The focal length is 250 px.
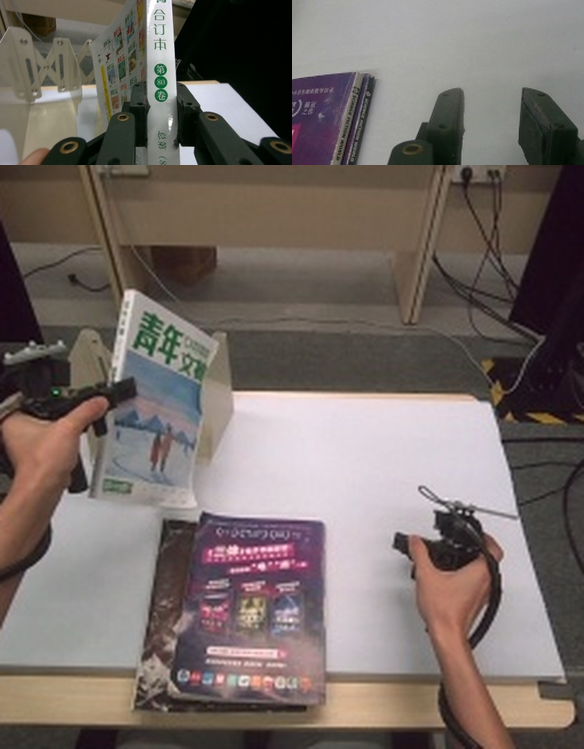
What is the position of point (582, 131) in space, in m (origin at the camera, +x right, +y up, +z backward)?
(0.073, -0.025, -0.117)

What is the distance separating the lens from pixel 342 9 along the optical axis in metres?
0.273

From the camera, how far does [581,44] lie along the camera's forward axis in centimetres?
13.4

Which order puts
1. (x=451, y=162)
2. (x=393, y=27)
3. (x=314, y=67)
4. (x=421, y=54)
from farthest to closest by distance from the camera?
(x=314, y=67)
(x=393, y=27)
(x=421, y=54)
(x=451, y=162)

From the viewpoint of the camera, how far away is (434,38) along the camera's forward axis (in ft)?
0.633

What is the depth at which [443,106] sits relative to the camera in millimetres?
90

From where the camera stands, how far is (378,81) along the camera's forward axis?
204mm

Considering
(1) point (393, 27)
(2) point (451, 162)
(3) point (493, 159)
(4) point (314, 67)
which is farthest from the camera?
(4) point (314, 67)

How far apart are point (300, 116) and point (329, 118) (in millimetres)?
29

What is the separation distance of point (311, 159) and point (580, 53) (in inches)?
7.10

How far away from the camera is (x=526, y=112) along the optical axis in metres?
0.093

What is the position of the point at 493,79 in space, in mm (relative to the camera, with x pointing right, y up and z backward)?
(35, 2, -154)

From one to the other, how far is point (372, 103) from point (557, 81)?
0.440 ft

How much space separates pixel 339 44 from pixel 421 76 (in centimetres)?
11.0

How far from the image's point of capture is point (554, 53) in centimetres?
14.0

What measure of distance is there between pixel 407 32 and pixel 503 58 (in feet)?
0.295

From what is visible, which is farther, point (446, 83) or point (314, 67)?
point (314, 67)

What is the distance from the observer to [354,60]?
23.0 centimetres

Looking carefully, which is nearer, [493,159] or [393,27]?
[493,159]

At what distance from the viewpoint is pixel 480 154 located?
0.457 ft

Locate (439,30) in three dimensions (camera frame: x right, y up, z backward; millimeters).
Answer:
(1, 40, -194)

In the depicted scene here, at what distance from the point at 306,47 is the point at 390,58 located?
12.2 centimetres
